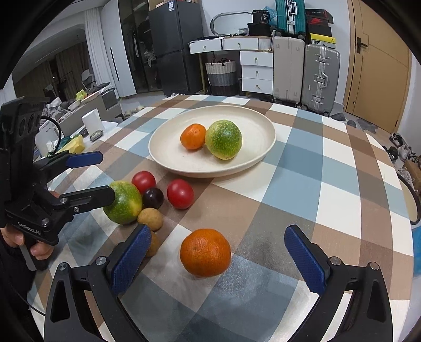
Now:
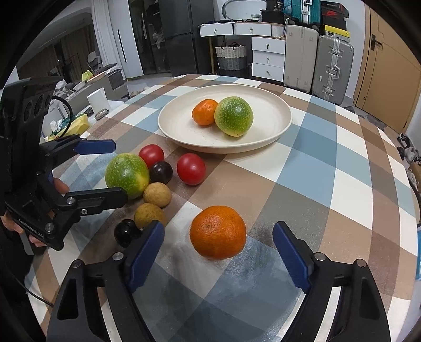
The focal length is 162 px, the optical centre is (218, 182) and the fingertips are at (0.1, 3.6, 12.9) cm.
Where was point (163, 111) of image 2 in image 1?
[153, 136]
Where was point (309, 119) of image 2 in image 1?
[294, 134]
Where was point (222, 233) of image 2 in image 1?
[207, 253]
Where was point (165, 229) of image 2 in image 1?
[159, 250]
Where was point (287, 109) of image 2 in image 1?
[272, 127]
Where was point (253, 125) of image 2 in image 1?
[242, 147]
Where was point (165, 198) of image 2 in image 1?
[157, 222]
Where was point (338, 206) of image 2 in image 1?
[323, 219]
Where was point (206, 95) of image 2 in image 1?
[195, 118]
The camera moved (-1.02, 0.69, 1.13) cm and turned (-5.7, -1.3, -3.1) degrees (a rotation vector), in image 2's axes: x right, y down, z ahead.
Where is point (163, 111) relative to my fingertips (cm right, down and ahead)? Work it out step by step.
In image 1: (153, 136)
Lens distortion: too large to triangulate
Depth ≈ 22.7 cm
Right of the camera ≈ -8.7 cm
Down from the camera ≈ -11.2 cm
Offset = (right, down, depth) - fingertips = (-8.7, -11.2, 22.7) - (0.1, 3.6, 12.9) = (-8.8, -14.8, 9.8) cm
Would closing now pinch that exact spot? no
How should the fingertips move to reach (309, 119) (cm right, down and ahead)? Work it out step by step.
In image 1: (294, 134)
Lens distortion: too large to triangulate
Depth ≈ 23.6 cm
Right of the camera ≈ 15.9 cm
Down from the camera ≈ -11.1 cm
Offset = (right, down, depth) - fingertips = (15.9, -11.1, 23.6) - (0.1, 3.6, 12.9) = (15.8, -14.7, 10.7) cm
Would closing now pinch that exact spot? no
